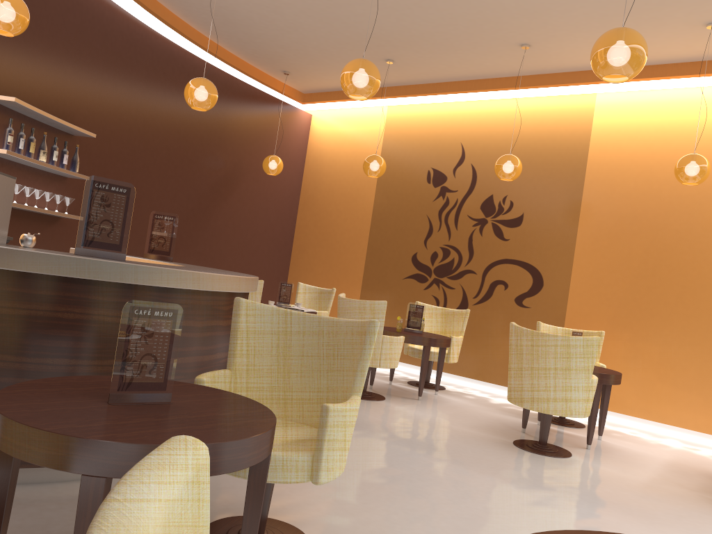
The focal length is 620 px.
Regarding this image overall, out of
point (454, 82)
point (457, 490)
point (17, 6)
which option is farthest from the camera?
point (454, 82)

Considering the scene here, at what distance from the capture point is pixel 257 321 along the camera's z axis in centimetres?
300

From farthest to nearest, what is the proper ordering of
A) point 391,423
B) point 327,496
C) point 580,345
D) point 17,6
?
point 391,423 > point 580,345 > point 17,6 > point 327,496

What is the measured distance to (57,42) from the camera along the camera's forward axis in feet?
19.7

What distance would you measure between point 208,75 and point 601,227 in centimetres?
549

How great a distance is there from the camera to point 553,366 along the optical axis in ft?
15.9

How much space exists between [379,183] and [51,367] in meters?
6.93

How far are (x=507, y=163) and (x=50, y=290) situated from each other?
4986 mm

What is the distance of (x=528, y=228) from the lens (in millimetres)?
7914

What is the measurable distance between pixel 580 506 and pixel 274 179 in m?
7.14

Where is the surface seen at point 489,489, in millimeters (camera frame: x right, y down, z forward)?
(834, 1395, 3860)

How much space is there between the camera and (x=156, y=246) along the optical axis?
208 inches

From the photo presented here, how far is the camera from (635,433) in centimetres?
651

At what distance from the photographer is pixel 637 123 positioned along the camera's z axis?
7.26 m

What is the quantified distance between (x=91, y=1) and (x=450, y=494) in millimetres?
5952

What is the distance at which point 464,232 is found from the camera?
844 cm

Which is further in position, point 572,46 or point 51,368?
point 572,46

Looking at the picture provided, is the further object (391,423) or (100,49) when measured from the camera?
(100,49)

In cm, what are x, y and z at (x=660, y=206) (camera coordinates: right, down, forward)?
(347, -69, 702)

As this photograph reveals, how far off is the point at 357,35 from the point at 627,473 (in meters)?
5.35

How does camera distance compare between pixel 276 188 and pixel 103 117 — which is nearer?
pixel 103 117

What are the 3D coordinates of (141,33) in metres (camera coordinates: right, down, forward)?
(-2.52, -2.74, 7.23)

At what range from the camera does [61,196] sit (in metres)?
6.13
